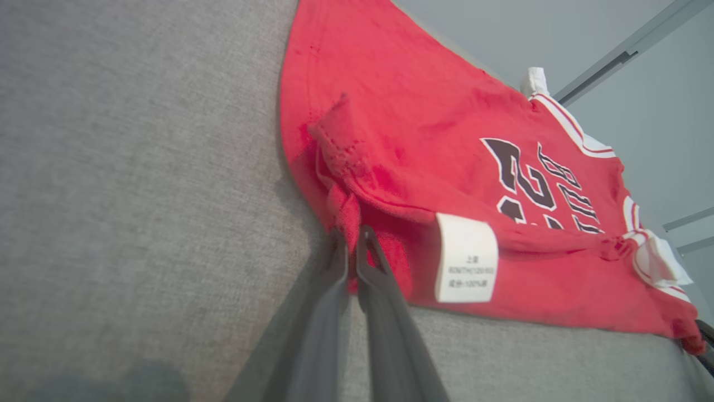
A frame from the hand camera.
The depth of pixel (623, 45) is 59.2 cm.
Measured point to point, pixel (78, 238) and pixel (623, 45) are 92.7 cm apart.
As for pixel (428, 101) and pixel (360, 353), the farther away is pixel (428, 101).
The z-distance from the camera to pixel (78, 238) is 7.3 cm.
